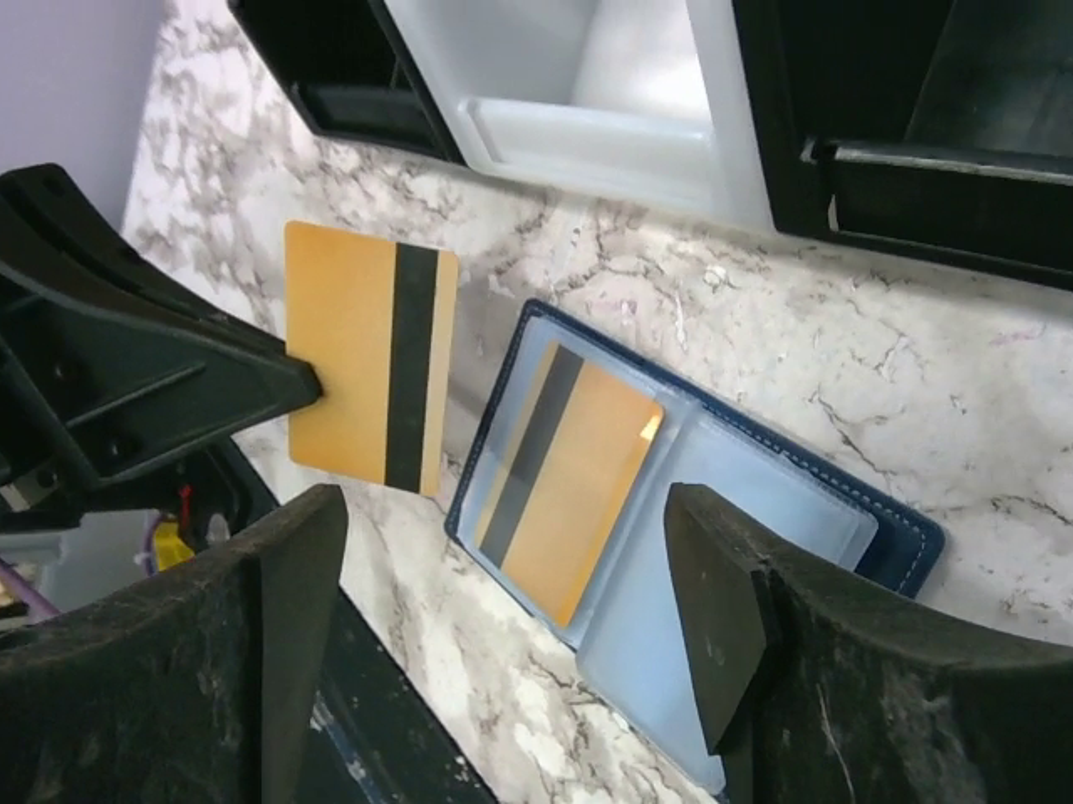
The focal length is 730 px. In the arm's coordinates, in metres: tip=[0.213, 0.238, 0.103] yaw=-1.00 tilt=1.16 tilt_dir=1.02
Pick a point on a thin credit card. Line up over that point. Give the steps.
Thin credit card: at (585, 426)
Where the gripper would land: (734, 488)
Offset right in the picture ≈ -0.048 m
Offset up in the picture ≈ 0.020 m
Picture right, in the arm's axes = (cos(yaw), sin(yaw)) = (cos(-1.00), sin(-1.00)) = (0.540, -0.841)
Picture up, in the arm's axes = (-sin(yaw), cos(yaw)) = (0.841, 0.540)
Move = offset right · picture right + offset up · picture up = -0.048 · (0.540, -0.841) + 0.020 · (0.841, 0.540) = (-0.009, 0.051) m
Goal = tip + move = (0.213, 0.238) + (-0.009, 0.051) = (0.204, 0.289) m
Distance to move = √((-0.009)² + 0.051²) = 0.052 m
Lined up already (within 0.02 m)? 0.052 ≥ 0.02, so no
